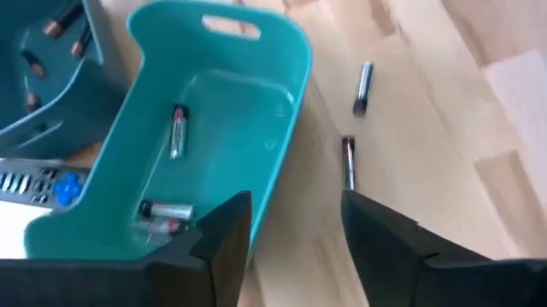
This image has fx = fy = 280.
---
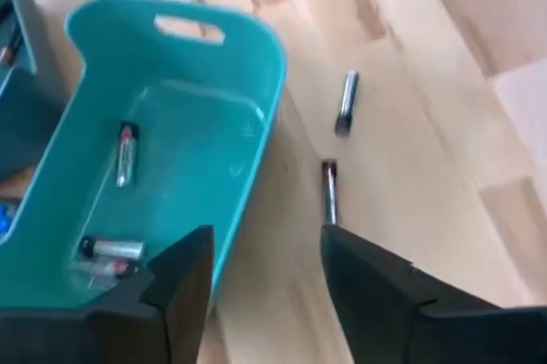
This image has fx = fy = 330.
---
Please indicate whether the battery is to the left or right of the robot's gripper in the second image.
left
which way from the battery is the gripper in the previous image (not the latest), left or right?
right
